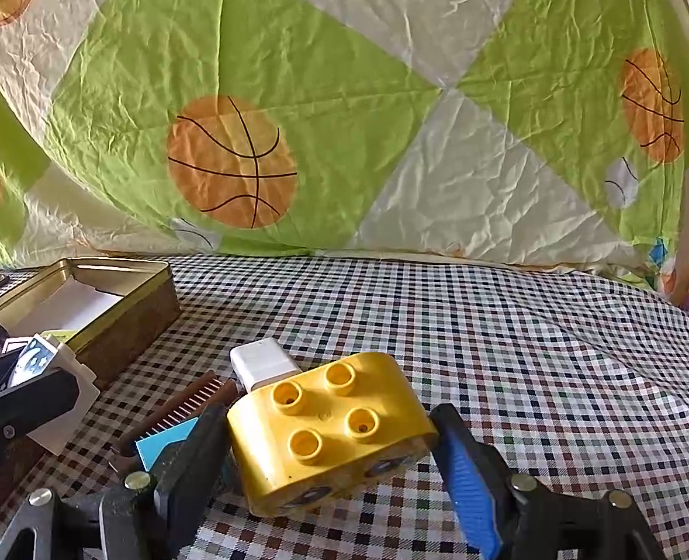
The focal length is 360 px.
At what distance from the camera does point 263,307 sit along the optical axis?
0.34 meters

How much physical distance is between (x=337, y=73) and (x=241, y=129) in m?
0.12

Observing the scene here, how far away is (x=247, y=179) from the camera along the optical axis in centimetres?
37.9

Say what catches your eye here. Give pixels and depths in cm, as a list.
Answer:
- brown comb (183, 404): 19.9 cm
- yellow toy brick (329, 432): 8.7 cm
- cloth-covered bench (528, 356): 26.7 cm
- white adapter-like block (263, 359): 23.1 cm

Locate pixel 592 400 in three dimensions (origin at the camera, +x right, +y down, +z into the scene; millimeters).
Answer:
(190, 85, 213)

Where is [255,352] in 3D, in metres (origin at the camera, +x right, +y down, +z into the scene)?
(-0.061, 0.050, 0.239)

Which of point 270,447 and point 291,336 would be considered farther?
point 291,336

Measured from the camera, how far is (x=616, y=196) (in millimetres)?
355

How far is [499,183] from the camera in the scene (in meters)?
0.37

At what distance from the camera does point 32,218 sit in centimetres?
41.0

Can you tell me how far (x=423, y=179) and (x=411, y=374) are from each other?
22.2 cm

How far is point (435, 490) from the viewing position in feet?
0.53

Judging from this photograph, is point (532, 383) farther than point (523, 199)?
No

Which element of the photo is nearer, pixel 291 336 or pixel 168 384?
pixel 168 384

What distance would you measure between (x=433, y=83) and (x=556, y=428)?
336 mm

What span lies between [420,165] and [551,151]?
16.2 centimetres

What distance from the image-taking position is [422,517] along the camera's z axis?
0.14 metres

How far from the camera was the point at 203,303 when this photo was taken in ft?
1.13
